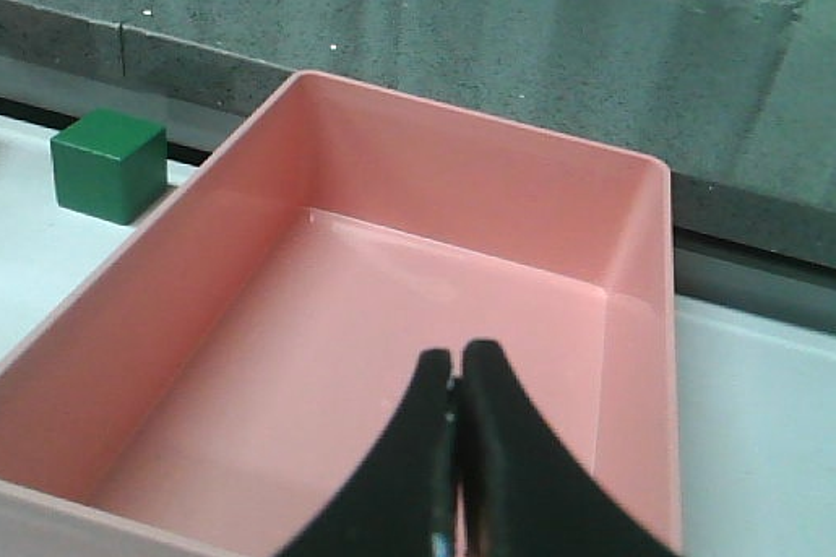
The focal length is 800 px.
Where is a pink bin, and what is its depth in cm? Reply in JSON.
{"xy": [169, 429], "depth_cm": 38.2}
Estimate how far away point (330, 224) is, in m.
0.540
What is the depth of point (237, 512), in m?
0.354
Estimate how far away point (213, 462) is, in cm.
37.3
